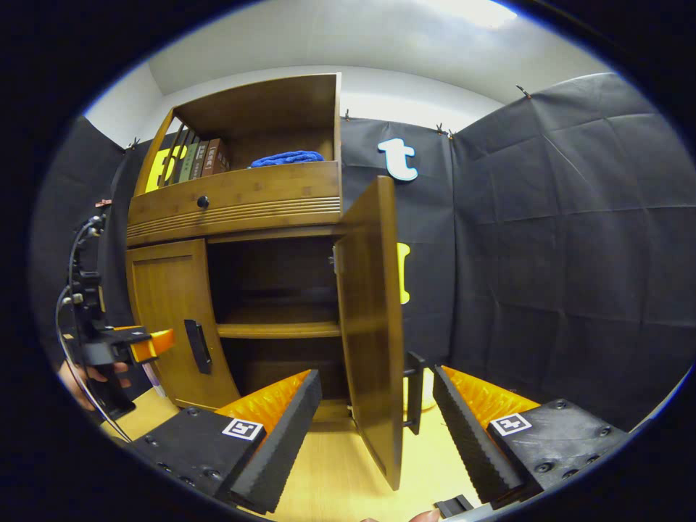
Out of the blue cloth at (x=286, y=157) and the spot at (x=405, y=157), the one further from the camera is the spot at (x=405, y=157).
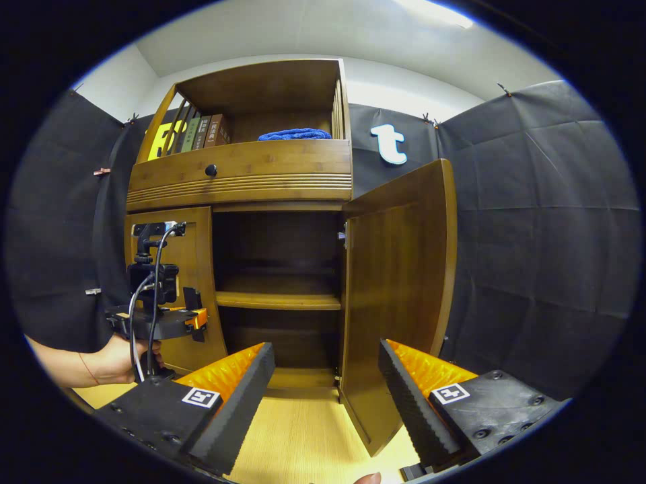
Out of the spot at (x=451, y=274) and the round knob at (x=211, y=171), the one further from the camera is the round knob at (x=211, y=171).
